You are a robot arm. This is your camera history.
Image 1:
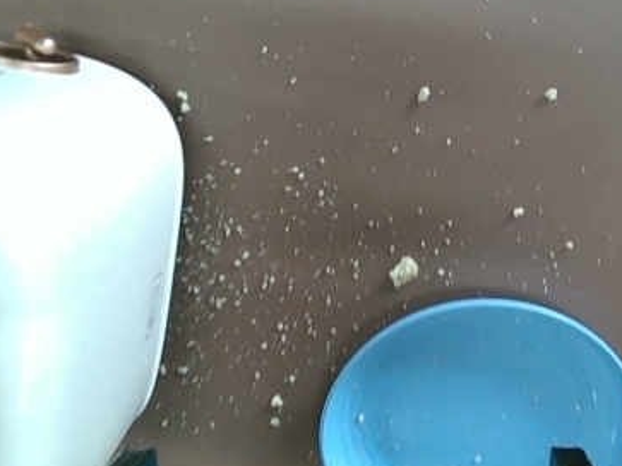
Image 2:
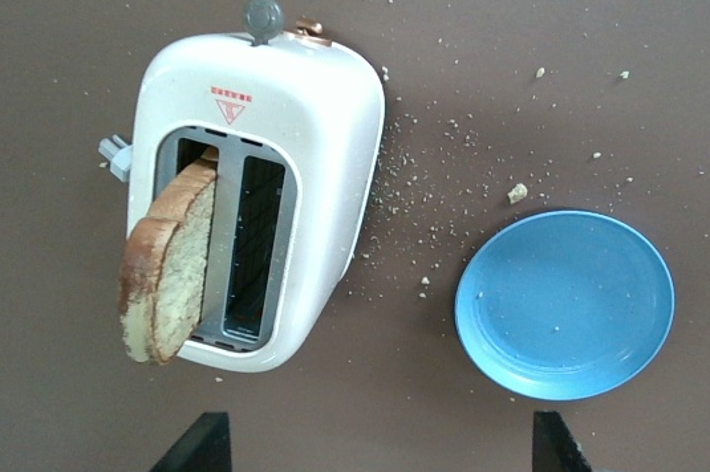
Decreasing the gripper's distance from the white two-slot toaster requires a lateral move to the left.
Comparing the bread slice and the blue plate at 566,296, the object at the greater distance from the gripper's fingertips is the blue plate.
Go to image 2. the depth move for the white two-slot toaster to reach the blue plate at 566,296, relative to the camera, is farther
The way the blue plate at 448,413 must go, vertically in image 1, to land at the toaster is up.
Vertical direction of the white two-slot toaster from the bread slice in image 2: up
